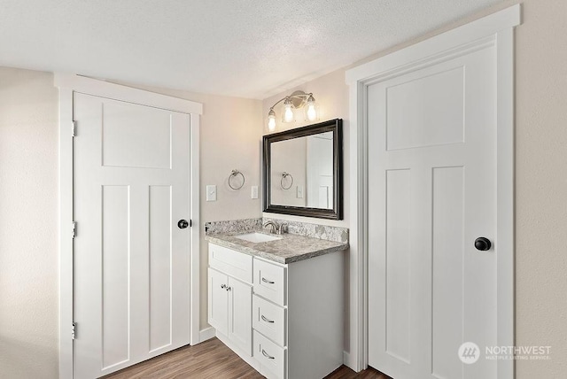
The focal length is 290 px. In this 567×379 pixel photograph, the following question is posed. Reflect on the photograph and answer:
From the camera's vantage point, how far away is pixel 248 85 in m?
2.46

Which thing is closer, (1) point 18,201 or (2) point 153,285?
(1) point 18,201

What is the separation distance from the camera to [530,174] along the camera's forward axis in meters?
1.32

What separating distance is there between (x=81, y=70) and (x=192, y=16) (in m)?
1.10

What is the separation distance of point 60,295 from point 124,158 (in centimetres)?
103

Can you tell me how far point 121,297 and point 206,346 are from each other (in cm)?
82

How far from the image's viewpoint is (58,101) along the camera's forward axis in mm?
2014

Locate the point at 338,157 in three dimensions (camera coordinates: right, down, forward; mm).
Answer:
(405, -237, 2156)

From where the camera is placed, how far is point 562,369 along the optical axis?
1243 mm

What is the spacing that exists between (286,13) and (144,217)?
1.77m

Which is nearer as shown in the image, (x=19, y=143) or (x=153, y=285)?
(x=19, y=143)

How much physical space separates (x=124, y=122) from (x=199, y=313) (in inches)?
66.9

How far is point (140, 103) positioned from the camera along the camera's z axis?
230cm

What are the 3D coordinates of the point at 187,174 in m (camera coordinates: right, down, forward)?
(-0.82, -0.13, 2.52)

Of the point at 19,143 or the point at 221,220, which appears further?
the point at 221,220

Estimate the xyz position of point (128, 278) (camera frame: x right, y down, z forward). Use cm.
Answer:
(-118, 68, 225)

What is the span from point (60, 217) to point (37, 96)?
82 cm

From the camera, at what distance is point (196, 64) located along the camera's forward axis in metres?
2.00

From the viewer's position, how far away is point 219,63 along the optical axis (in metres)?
2.00

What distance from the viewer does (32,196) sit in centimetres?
195

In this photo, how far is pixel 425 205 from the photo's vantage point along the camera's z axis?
177 centimetres
